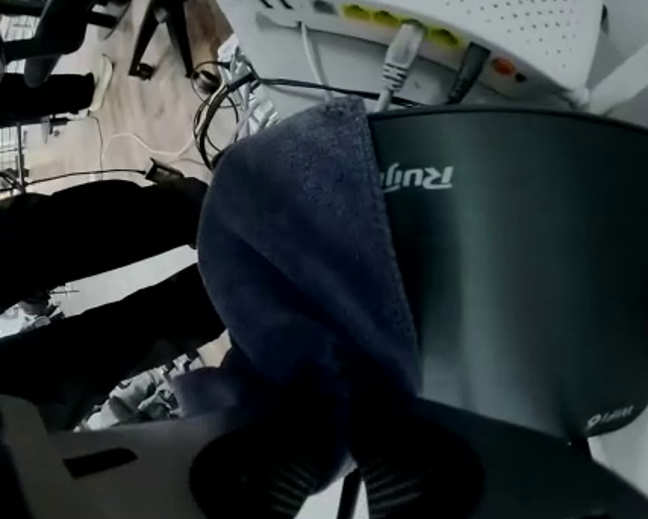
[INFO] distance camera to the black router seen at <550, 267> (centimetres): 6.1
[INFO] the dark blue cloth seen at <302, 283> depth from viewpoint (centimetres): 9.5
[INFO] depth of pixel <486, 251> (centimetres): 6.8
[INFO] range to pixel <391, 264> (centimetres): 8.5
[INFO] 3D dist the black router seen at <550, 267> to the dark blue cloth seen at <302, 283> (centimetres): 9.8
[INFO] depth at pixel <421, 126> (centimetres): 6.5
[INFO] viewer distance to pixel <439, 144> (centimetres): 6.5
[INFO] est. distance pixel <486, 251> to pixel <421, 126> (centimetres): 4.8
